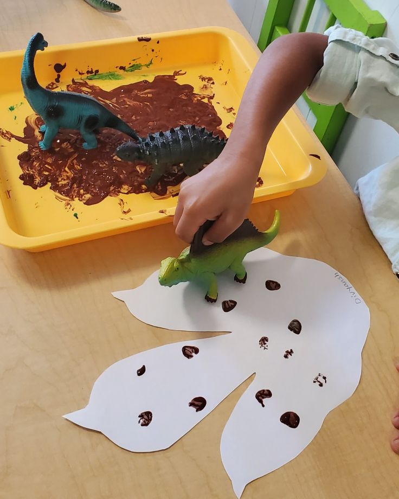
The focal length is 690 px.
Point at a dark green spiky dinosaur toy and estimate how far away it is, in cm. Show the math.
Position in the image: (174, 149)
Edge pixels: (117, 156), (225, 143)
Size in pixels = sqrt((225 - 117)**2 + (156 - 143)**2) = 109 px
Physical size ~ 13.2 cm
Distance from the camera = focal length * physical size / size in pixels = 690 * 13.2 / 109 = 83.6 cm
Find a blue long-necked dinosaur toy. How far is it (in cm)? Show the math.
Position in the image: (65, 106)
Edge pixels: (21, 69), (139, 140)
Size in pixels = sqrt((139 - 21)**2 + (140 - 69)**2) = 138 px
Physical size ~ 16.9 cm
Distance from the camera = focal length * physical size / size in pixels = 690 * 16.9 / 138 = 84.5 cm
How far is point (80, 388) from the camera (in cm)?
69.2
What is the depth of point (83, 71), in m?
0.970
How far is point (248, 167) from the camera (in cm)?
71.2
